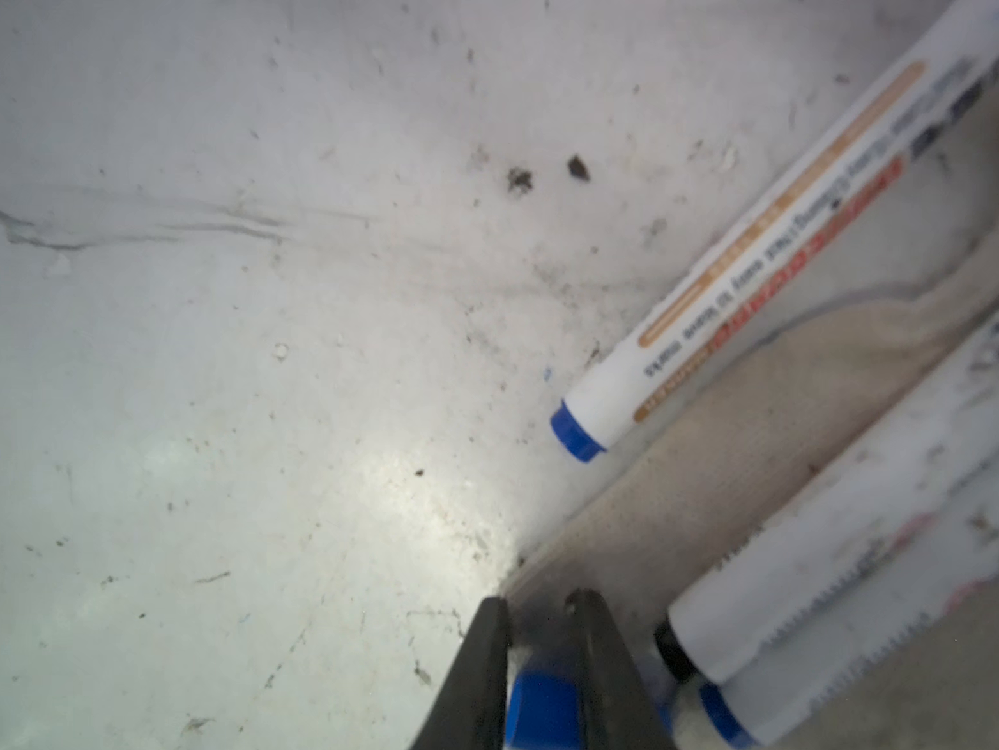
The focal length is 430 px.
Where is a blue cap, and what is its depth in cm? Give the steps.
Pixel: (570, 435)
Opposite edges: (555, 413), (592, 457)
Size in pixels = √((592 - 555)² + (457 - 413)²) = 57 px
True size ≈ 1.1 cm
Distance from the camera = focal length × true size / size in pixels = 430 × 1.1 / 57 = 8.3 cm
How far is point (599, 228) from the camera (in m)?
0.091
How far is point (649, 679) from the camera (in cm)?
9.3
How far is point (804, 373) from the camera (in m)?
0.081
